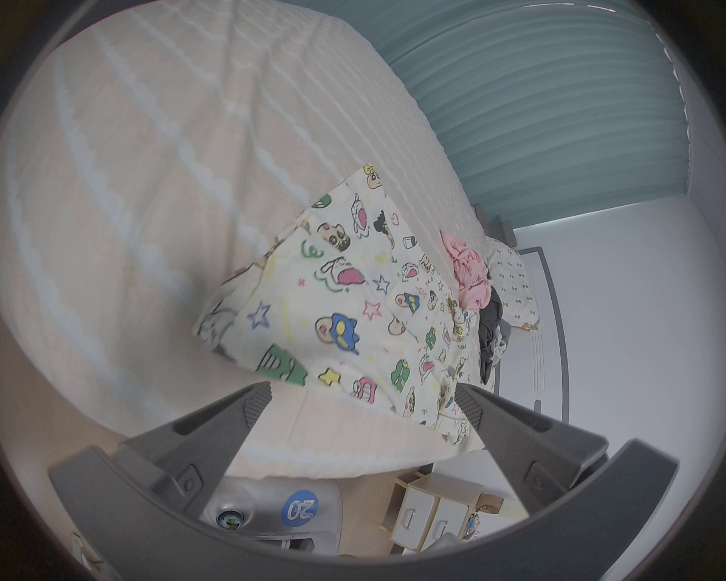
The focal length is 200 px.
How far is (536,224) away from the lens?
55.07 inches

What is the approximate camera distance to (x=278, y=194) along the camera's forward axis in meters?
0.180

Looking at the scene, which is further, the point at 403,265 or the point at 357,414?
the point at 403,265

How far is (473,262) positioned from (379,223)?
0.431 meters

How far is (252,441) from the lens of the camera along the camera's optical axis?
4.90 inches

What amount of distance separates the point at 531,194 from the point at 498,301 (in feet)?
4.156

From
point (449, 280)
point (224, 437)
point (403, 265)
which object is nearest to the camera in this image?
point (224, 437)

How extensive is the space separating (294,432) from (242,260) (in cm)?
16.2

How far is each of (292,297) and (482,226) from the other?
1732 mm

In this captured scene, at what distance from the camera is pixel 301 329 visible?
0.164 meters

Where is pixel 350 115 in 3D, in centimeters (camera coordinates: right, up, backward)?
(-2.3, 34.0, -30.2)

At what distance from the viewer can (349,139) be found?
0.933 ft

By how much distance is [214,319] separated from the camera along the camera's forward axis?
0.347 feet

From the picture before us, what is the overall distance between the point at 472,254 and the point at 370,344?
1.750ft

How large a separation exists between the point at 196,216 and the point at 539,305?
5.472 feet

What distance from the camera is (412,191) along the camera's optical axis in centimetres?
43.9

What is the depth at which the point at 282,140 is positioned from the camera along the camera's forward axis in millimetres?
187

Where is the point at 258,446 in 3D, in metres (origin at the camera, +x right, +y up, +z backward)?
(-0.088, -0.132, -0.127)

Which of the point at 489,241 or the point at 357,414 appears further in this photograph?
the point at 489,241

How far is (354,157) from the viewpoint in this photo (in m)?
0.284

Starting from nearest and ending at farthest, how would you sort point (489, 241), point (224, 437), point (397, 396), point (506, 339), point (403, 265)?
point (224, 437)
point (397, 396)
point (403, 265)
point (506, 339)
point (489, 241)

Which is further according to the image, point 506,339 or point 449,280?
point 506,339

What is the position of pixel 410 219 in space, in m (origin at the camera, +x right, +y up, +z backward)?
(0.104, 0.152, -0.399)
